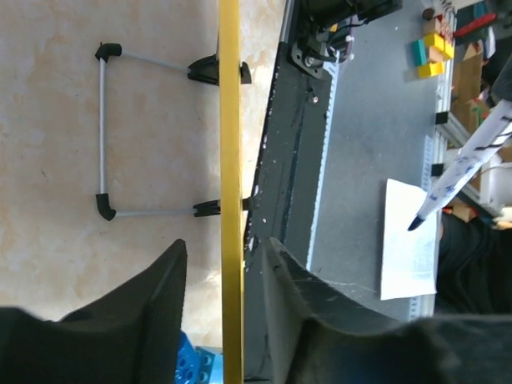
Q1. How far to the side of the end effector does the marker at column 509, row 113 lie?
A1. 101 millimeters right.

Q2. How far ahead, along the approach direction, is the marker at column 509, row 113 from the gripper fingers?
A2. 24 millimeters.

